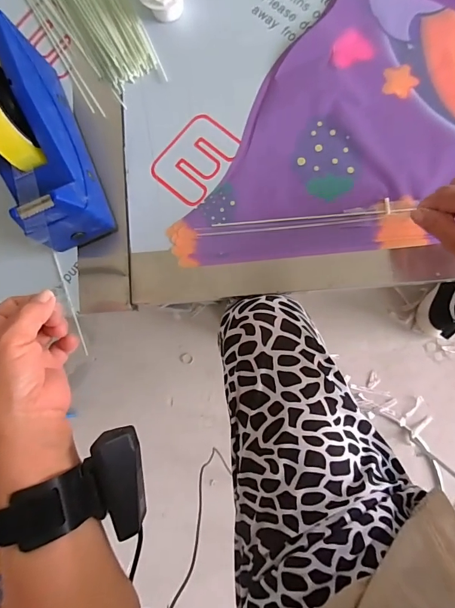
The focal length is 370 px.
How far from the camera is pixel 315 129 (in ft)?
1.307

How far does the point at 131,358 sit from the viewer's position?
893 millimetres

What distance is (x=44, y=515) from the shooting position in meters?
0.244

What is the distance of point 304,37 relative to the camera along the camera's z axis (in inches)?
15.85

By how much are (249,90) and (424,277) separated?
0.287 metres

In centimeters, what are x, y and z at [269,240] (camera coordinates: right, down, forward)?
(4.6, -6.9, 40.4)

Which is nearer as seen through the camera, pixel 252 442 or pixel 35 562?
pixel 35 562

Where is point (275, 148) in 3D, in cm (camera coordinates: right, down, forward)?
(5.2, -17.0, 40.1)

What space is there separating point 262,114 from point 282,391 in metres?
0.295

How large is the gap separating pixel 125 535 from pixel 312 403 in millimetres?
183

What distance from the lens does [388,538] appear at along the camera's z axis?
318mm

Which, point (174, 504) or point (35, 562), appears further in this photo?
point (174, 504)

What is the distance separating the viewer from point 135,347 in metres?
0.890

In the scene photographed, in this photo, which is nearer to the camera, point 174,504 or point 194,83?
point 194,83

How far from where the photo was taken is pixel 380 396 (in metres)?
0.812

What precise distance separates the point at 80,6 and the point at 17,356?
1.349 ft

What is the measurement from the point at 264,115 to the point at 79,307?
29.4 cm

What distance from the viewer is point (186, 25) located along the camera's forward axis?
0.417 meters

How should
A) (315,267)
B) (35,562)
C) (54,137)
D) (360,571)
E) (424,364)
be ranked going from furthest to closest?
(424,364), (315,267), (54,137), (360,571), (35,562)

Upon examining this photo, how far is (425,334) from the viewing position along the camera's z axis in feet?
2.637

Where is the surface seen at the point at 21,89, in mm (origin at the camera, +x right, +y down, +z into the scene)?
(-182, -190, 326)

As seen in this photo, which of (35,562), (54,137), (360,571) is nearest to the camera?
(35,562)

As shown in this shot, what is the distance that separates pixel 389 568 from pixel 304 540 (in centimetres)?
6.5
